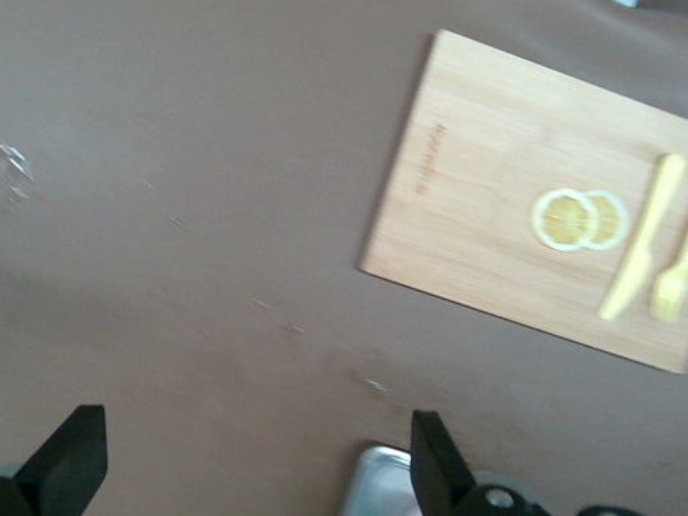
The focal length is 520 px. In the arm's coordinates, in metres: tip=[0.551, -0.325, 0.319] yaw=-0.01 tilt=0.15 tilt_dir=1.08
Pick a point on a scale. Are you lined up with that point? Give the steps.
Scale: pixel (375, 509)
Where the gripper would land: (258, 323)
Error right in the picture ≈ 0.100 m
Error up in the picture ≈ -0.162 m
Picture right, in the arm's axes = (cos(yaw), sin(yaw)) = (cos(-0.01), sin(-0.01)) = (1.000, -0.010)
Picture up, in the arm's axes = (-sin(yaw), cos(yaw)) = (0.010, 1.000)
Move = error right * picture right + error up * picture up = 0.100 * (1.000, -0.010) + (-0.162) * (0.010, 1.000) = (0.098, -0.163) m
New position = tip + move = (0.551, -0.325) + (0.098, -0.163) = (0.649, -0.488) m
Distance to move = sqrt(0.098^2 + (-0.163)^2) = 0.190 m
Lined up (within 0.02 m)? 0.190 >= 0.02, so no
